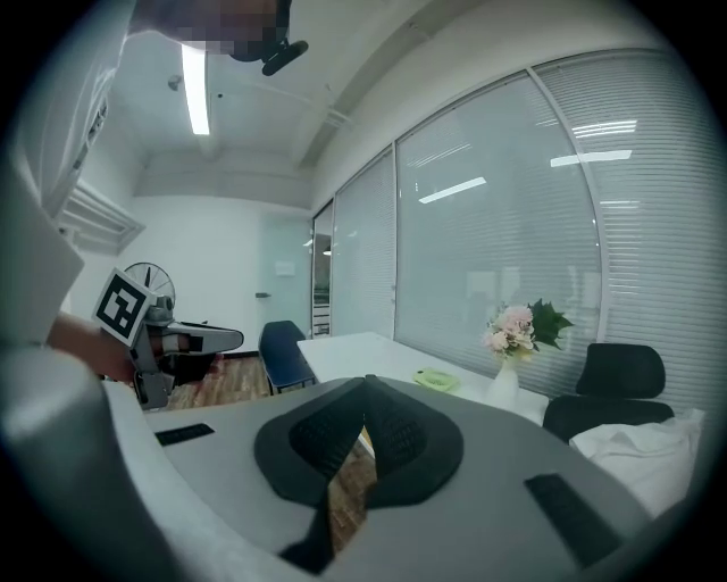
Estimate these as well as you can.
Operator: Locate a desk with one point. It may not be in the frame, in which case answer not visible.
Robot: (364,354)
